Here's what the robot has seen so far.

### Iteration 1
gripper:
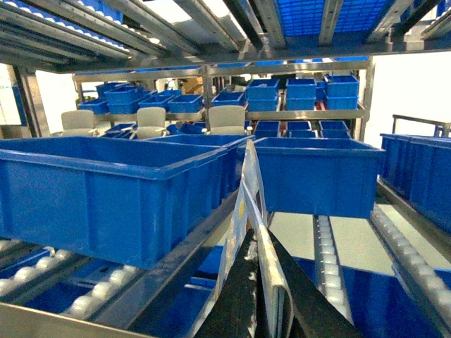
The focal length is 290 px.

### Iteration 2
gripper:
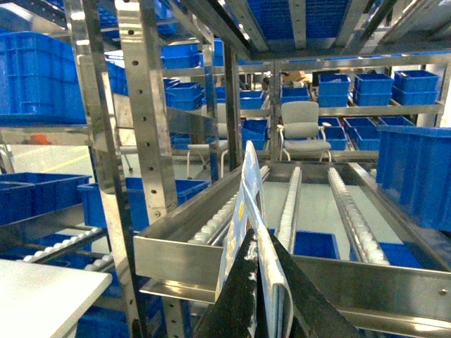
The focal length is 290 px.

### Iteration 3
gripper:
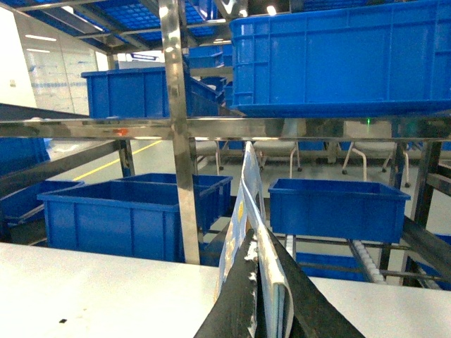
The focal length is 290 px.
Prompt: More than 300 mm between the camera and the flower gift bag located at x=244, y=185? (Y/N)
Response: N

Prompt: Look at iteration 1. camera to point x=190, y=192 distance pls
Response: 515 mm

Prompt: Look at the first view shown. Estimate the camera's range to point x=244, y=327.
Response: 61 mm

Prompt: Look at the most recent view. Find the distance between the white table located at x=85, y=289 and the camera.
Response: 625 mm

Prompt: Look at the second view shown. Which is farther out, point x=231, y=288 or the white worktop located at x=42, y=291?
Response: the white worktop located at x=42, y=291

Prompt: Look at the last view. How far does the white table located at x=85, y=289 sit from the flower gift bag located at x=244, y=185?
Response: 636 mm

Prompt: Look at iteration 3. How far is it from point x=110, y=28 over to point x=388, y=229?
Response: 1238 mm

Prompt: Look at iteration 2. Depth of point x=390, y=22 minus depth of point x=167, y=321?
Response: 264 mm

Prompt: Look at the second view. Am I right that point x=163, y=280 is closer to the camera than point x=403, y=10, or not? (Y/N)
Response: Y

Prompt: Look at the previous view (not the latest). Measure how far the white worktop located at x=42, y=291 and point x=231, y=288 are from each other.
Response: 717 mm

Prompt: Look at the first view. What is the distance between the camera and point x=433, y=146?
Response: 614 mm

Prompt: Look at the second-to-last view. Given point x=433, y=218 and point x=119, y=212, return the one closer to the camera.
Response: point x=433, y=218

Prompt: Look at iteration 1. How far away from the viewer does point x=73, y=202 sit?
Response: 476 mm

